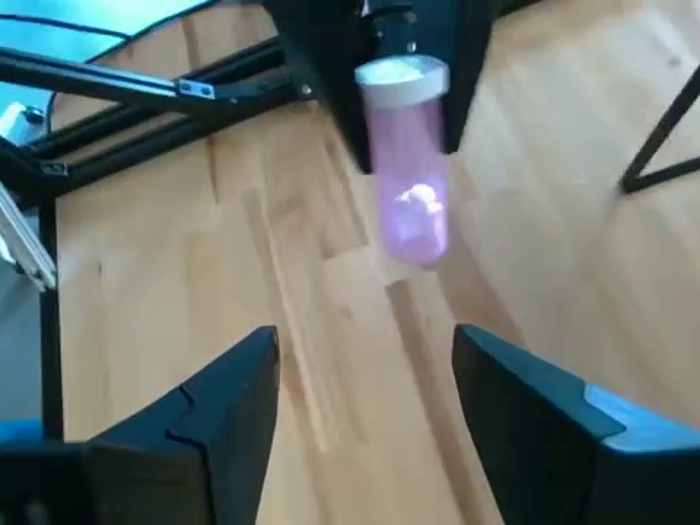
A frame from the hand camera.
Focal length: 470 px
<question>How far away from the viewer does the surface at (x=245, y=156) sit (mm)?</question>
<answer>Close to 472 mm.</answer>
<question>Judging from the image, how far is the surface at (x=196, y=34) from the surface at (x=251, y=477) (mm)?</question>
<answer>Just about 581 mm.</answer>
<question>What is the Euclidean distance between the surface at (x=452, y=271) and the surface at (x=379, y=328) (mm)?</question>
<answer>Looks like 75 mm.</answer>
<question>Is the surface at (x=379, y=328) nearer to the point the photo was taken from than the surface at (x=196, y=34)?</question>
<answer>Yes</answer>
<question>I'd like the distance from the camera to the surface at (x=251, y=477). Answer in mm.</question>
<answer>I'd say 80 mm.</answer>
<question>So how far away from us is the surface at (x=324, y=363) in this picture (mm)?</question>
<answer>386 mm or so.</answer>
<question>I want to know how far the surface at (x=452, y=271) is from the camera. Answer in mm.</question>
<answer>Roughly 390 mm from the viewpoint.</answer>
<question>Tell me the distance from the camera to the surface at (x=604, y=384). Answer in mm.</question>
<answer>Roughly 342 mm.</answer>
